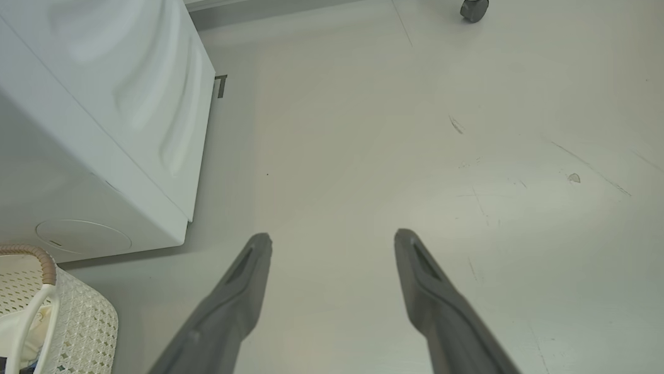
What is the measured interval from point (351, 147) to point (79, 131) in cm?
37.9

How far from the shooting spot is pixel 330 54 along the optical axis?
72.3cm

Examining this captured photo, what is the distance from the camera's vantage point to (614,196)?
43.2 centimetres

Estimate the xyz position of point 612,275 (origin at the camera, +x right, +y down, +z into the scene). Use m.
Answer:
(0.351, 0.111, 0.367)

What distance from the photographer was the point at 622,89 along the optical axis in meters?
0.55

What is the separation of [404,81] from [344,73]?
0.422ft

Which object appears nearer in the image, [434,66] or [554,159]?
[554,159]

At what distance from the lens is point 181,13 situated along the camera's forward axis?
56.1 centimetres

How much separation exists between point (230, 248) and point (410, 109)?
1.329ft

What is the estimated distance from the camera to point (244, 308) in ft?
0.26

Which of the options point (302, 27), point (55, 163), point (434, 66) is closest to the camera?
point (55, 163)

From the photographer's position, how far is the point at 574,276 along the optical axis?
37.5 centimetres

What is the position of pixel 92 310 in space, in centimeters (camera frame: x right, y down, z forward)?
(-28.7, 14.8, 35.9)

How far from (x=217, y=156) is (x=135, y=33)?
9.06 inches

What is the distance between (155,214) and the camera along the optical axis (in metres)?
0.39

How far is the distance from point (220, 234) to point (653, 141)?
711mm

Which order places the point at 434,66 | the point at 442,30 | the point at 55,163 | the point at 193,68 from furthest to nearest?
the point at 442,30
the point at 434,66
the point at 193,68
the point at 55,163

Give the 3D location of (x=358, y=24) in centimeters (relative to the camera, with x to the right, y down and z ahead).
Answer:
(6.8, -40.5, 78.0)

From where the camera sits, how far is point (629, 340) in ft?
1.05

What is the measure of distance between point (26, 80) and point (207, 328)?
1.007 feet

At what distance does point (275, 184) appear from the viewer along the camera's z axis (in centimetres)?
52.2

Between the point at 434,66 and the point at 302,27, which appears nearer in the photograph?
the point at 434,66

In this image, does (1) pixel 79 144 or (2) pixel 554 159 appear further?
(2) pixel 554 159
